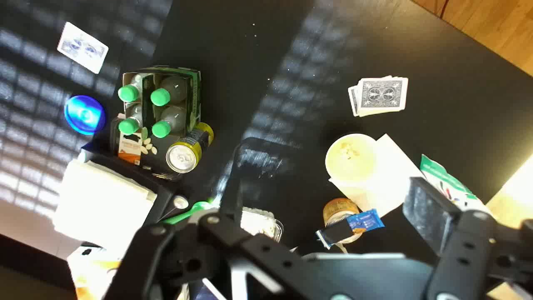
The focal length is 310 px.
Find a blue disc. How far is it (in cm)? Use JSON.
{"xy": [84, 114], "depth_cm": 67.7}
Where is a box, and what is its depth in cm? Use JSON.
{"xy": [195, 93], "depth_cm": 60.9}
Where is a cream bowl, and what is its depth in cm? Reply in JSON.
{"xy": [351, 156], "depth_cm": 67.1}
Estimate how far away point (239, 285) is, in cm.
9.8
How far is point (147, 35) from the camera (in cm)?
61.6
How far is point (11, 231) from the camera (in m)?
0.823
